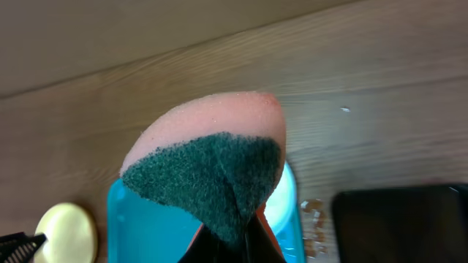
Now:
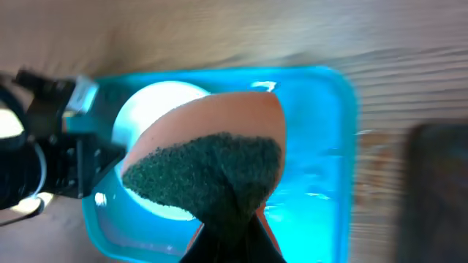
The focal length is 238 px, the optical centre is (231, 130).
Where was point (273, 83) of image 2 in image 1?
hidden
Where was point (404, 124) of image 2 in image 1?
[329, 194]
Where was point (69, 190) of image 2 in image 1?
moved
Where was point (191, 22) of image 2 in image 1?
hidden
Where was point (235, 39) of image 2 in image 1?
hidden
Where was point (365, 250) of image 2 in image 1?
out of view
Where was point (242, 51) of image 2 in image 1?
hidden
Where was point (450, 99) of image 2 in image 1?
[351, 177]
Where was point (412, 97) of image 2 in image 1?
[329, 176]
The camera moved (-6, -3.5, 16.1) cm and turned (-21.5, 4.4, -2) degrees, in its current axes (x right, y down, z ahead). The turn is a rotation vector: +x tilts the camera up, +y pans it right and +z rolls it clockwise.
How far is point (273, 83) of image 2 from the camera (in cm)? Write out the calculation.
Match in image 1: hidden, so can't triangulate
Depth ≈ 28.6 cm
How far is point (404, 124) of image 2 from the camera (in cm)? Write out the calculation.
Match in image 1: (329, 194)
Lens distortion: small
With the camera's turn undone = (329, 194) rotated by (21.5, -4.4, 2) degrees = (305, 105)
Shift in x = 305 - 404 = -99 px
Pixels from centre = 305 - 231 = 74 px
Depth = (focal length · move right - pixels from centre · move ahead) / shift = (238 · (-6) - 74 · 16.1) / (-99) = (-1428 - 1191.4) / (-99) = -2619.4 / (-99) = 26.5 cm
